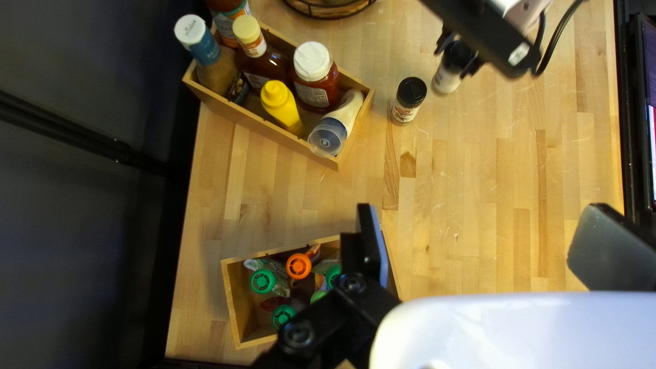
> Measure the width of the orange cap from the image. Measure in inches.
It's about 1.3 inches across.
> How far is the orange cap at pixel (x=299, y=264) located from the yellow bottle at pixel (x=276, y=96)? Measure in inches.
Roughly 9.4 inches in a straight line.
